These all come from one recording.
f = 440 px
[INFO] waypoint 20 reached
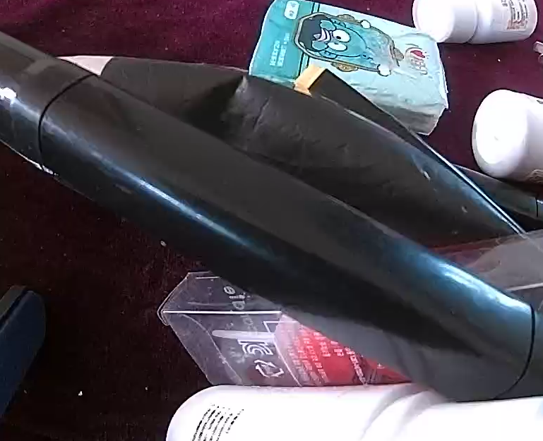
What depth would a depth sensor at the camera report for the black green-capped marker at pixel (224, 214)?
0.055 m
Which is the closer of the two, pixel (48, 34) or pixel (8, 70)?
pixel (8, 70)
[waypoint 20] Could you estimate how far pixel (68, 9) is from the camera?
0.171 m
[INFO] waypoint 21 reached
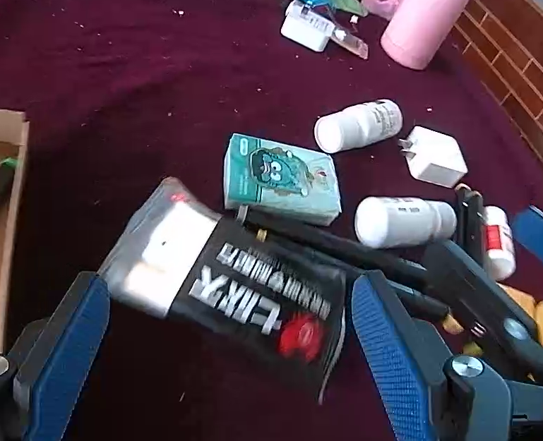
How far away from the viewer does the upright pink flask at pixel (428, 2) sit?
0.408 m
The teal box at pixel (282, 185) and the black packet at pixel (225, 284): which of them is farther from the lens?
the teal box
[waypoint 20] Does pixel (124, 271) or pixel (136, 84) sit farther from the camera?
pixel (124, 271)
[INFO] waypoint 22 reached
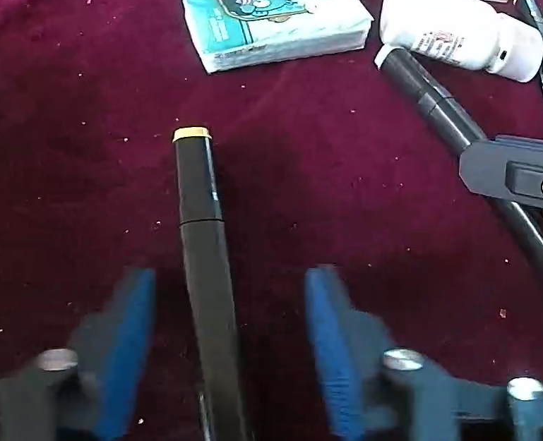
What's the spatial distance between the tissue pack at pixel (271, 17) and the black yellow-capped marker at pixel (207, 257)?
0.101 m
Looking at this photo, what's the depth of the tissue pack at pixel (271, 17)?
0.158 m
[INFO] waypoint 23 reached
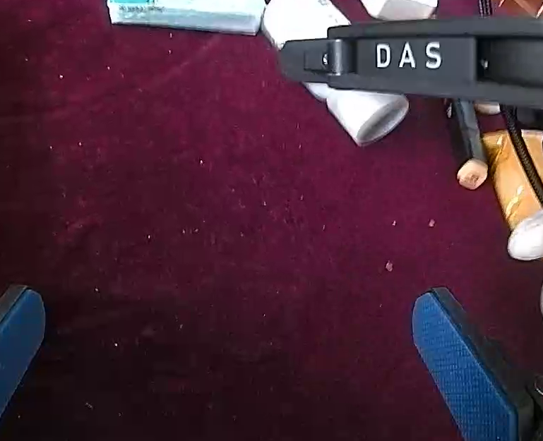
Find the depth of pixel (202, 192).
0.144 m
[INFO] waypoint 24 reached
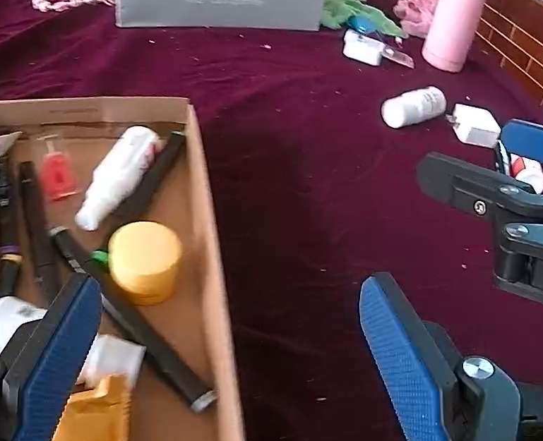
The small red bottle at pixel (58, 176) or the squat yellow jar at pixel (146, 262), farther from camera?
the small red bottle
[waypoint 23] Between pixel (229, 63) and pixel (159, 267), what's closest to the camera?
pixel (159, 267)
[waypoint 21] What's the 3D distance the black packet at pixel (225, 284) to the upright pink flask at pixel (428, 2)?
0.390 m
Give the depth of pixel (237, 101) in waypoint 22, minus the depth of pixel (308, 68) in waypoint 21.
-0.231 m
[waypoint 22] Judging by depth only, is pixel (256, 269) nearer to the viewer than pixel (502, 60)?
yes
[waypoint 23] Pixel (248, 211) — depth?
0.146 m
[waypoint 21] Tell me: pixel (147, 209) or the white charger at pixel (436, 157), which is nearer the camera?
pixel (147, 209)
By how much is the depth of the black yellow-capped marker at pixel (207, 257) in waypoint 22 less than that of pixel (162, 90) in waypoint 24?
0.289 m
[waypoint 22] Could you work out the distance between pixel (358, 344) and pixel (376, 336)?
0.005 m
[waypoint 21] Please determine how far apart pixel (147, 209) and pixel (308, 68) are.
0.245 m
